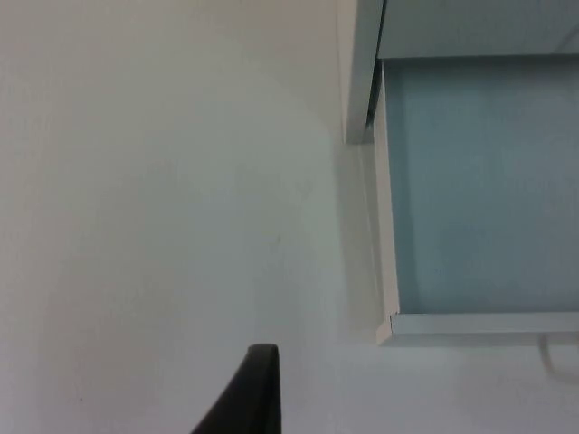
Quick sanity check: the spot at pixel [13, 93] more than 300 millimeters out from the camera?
Yes
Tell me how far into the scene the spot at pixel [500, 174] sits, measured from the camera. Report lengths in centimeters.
Estimated at 44 centimeters.
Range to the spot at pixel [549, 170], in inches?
Its depth is about 17 inches.
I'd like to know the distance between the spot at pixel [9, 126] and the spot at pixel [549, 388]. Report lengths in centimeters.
That's roughly 47 centimeters.
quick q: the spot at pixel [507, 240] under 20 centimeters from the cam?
No
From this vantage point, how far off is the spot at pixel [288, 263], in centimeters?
Roughly 42 centimeters.
